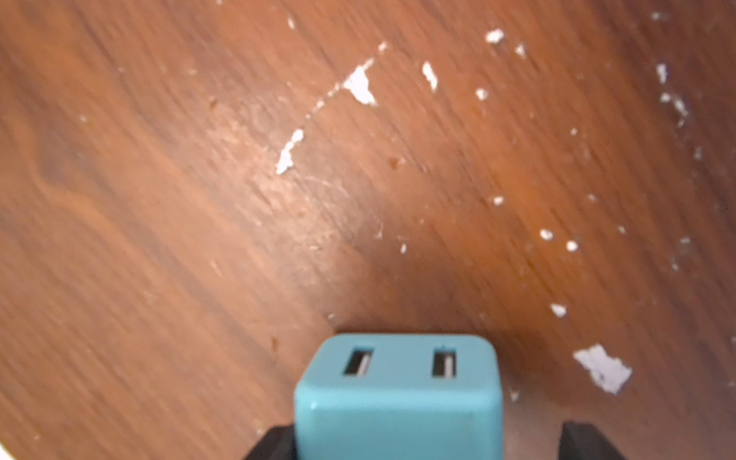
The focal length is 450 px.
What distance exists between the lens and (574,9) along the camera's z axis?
3.46 inches

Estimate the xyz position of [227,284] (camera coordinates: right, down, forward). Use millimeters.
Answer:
(-33, 12, 114)

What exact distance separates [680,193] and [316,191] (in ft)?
0.268

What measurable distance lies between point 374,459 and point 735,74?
0.339 feet

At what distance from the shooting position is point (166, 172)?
0.110 m

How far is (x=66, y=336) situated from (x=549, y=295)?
0.402ft

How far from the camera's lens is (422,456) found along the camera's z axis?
0.278ft

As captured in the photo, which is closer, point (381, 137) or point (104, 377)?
point (381, 137)

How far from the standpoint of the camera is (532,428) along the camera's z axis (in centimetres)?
11.0

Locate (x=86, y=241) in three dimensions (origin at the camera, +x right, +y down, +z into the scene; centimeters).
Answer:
(-6.9, 0.2, 11.8)

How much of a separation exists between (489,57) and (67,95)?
0.320 feet

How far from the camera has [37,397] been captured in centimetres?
13.1

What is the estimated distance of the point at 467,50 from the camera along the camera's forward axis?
93 millimetres

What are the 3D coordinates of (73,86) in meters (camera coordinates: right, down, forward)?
(-0.068, -0.032, 0.108)

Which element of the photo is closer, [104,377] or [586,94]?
[586,94]

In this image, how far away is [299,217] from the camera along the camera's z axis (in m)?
0.107

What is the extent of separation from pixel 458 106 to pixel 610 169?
36 mm

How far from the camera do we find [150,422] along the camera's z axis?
127mm

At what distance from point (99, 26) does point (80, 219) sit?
0.043 m

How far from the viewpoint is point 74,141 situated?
0.112 metres

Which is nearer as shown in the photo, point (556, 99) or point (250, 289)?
point (556, 99)
